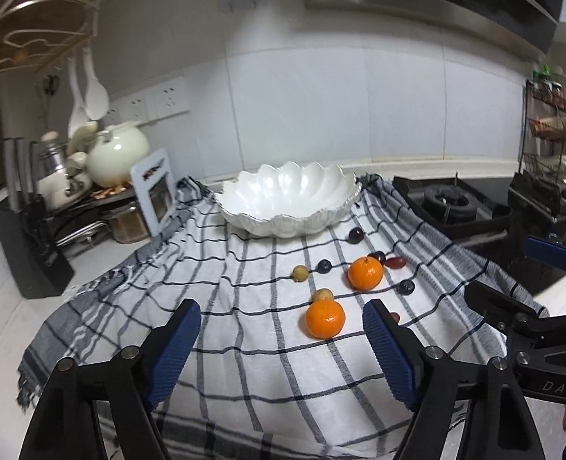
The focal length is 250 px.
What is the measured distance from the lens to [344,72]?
1.673 feet

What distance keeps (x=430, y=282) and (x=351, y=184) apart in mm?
264

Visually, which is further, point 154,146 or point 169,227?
point 154,146

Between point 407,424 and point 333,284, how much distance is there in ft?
0.695

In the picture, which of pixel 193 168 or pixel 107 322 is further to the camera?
pixel 193 168

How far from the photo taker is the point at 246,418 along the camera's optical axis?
18.3 cm

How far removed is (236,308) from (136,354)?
0.797 ft

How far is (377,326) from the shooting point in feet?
0.312

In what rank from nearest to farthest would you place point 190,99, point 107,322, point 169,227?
point 107,322, point 169,227, point 190,99

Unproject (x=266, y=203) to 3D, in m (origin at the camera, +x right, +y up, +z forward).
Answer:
(-0.038, 0.059, 0.557)

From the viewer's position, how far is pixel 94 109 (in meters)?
0.398

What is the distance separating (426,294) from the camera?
0.938 feet

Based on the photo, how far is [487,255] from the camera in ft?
1.054

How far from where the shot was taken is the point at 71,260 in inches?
18.63

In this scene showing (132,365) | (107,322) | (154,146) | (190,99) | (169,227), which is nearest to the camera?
(132,365)

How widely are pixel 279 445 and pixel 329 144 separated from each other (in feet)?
2.017

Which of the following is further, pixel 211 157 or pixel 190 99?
pixel 211 157

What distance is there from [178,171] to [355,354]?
0.588 metres

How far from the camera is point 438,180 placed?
1.590 feet

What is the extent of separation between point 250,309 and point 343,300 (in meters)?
0.119

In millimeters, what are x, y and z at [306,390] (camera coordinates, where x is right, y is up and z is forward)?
(24, -155, 208)

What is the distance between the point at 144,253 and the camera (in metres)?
0.426

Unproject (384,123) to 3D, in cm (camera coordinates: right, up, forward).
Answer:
(26.6, 28.1, 57.9)
